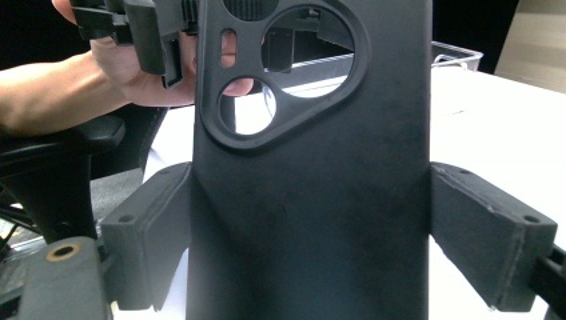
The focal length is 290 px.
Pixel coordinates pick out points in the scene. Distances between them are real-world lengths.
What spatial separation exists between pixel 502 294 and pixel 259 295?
2.32 inches

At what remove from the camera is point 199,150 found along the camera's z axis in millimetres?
85

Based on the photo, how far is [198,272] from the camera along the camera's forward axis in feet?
0.282

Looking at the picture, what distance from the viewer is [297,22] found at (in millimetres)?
164

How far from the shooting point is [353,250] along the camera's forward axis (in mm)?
81

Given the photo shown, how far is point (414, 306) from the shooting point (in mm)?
82

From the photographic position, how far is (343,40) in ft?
0.523

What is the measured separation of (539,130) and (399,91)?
34.8cm

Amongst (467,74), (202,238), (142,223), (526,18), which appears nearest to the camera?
(142,223)

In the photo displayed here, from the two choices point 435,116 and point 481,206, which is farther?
point 435,116

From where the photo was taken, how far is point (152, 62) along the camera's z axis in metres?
0.102

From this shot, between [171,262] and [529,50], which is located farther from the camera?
[529,50]

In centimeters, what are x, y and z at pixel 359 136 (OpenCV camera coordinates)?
(2.1, -0.6, 8.0)

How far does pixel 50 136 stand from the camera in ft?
1.095

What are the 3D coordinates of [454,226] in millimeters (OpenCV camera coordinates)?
(46, 18, 77)

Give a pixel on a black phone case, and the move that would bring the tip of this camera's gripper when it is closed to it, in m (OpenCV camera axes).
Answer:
(307, 200), offset (-0.002, 0.005, -0.031)

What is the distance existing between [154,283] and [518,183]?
11.87 inches

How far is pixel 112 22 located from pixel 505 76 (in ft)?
5.936
